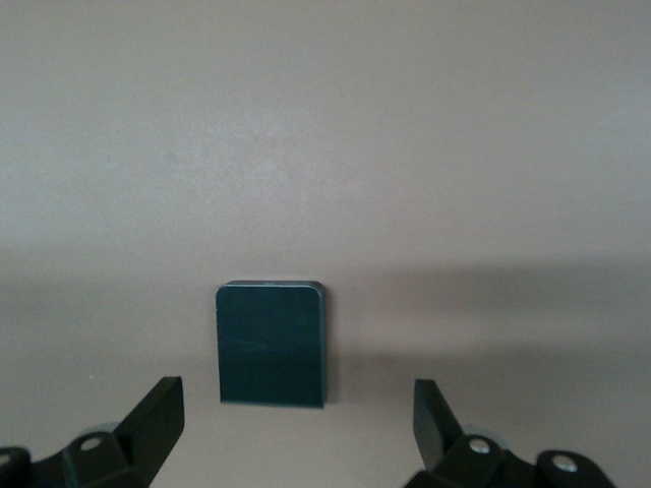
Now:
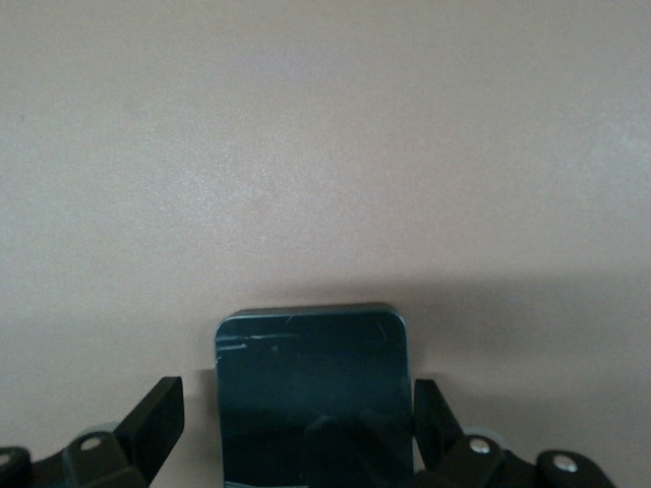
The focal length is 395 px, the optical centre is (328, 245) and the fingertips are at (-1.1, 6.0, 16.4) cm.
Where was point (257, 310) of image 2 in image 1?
[251, 281]
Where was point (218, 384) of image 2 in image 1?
[217, 336]
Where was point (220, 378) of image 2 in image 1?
[219, 332]
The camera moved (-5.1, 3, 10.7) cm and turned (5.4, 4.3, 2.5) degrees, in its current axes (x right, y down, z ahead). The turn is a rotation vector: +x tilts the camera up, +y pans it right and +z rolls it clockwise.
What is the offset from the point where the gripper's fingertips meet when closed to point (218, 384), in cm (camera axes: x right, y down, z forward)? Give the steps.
In image 1: (217, 336)
Lens distortion: small, but the point shifts too little to triangulate reliably
Estimated depth ≈ 14.6 cm
Right of the camera = (x - centre x) * depth / focal length = (218 - 328) * 14.6 / 395 = -4.1 cm
Down from the camera = (y - centre y) * depth / focal length = (384 - 245) * 14.6 / 395 = 5.1 cm
From the fingertips = (right, down, depth) - fingertips = (-4.1, 5.1, 14.6) - (-1.1, 6.0, 16.4) = (-3.0, -0.9, -1.8) cm
Between the fingers? maybe
